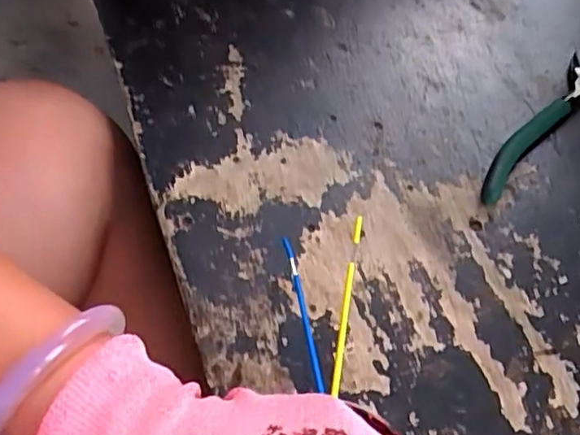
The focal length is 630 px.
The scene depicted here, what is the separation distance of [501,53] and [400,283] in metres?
0.20

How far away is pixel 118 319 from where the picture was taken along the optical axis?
0.26 m

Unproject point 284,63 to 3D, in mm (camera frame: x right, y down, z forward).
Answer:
(-4, -103, 426)

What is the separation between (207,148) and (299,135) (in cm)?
5.7

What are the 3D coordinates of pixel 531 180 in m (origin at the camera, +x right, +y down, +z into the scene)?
(0.145, -0.023, 0.374)

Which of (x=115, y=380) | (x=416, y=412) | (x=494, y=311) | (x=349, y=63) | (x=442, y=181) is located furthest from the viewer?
(x=349, y=63)

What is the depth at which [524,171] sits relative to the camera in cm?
37.8

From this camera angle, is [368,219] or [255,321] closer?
[255,321]

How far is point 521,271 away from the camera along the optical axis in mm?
338

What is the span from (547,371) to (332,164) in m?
0.17

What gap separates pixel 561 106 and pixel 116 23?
1.021 ft

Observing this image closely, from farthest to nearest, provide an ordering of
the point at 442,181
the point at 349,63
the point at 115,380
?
the point at 349,63 > the point at 442,181 > the point at 115,380

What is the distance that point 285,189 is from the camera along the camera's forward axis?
37.0cm

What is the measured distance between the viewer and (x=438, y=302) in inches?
12.99

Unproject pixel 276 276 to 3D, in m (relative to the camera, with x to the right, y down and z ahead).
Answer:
(-0.007, 0.031, 0.339)

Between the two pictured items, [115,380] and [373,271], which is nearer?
[115,380]

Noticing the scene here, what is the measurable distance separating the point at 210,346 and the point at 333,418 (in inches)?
4.32

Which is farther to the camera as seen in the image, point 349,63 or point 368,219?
point 349,63

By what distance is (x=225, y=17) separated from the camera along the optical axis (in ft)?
1.53

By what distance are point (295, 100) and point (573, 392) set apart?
235 mm

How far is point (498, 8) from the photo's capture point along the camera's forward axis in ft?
1.50

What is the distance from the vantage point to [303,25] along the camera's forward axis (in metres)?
0.45

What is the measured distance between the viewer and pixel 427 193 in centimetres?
36.9
